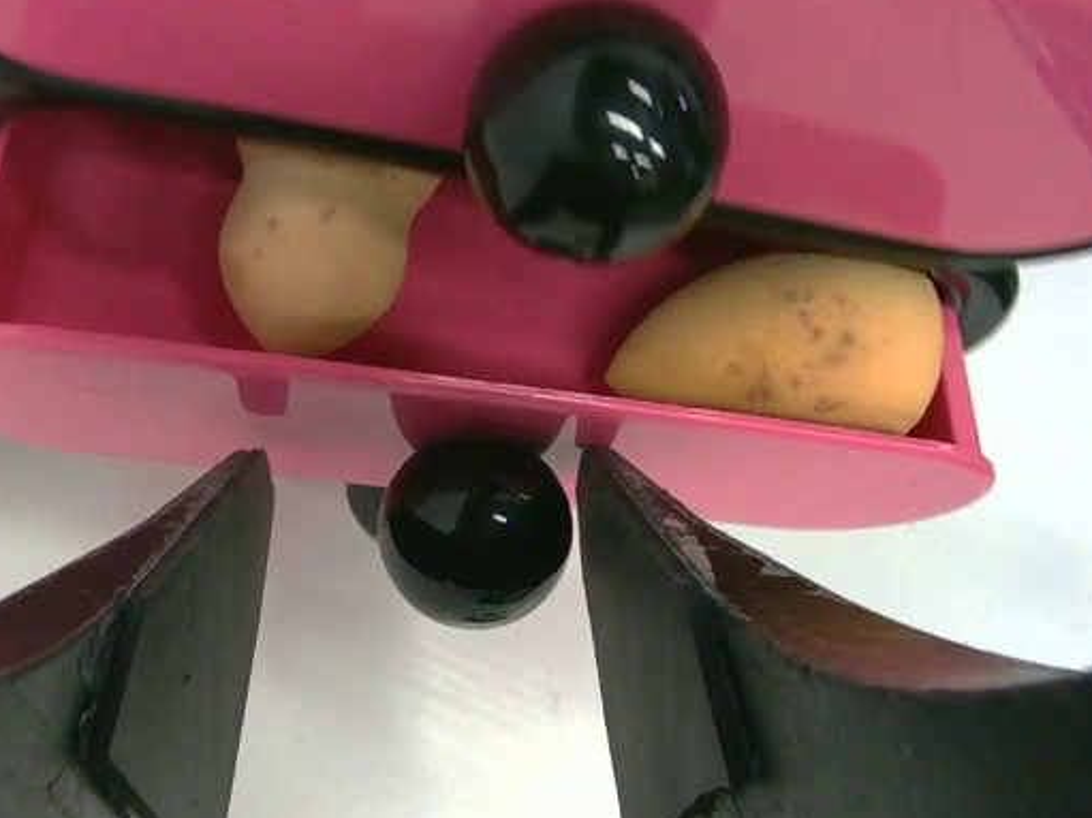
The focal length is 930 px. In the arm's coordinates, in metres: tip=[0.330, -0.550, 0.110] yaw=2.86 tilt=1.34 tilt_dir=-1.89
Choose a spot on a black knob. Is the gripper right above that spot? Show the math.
Black knob: pixel (475, 520)
Going straight down, the gripper lands at: (423, 468)
Offset right in the image: about 0.006 m
Offset up in the image: about -0.012 m
Image right, in the arm's axes = (cos(yaw), sin(yaw)) = (cos(2.86), sin(2.86)) = (-0.961, 0.278)
Image up, in the arm's axes = (-sin(yaw), cos(yaw)) = (-0.278, -0.961)
Move = offset right * image right + offset up * image up = 0.006 * (-0.961, 0.278) + (-0.012) * (-0.278, -0.961) = (-0.002, 0.013) m
Target = tip + move = (0.330, -0.550) + (-0.002, 0.013) = (0.328, -0.537) m
Length of the move = sqrt((-0.002)^2 + 0.013^2) = 0.013 m
Lined up (within 0.02 m)? 0.013 < 0.02, so yes
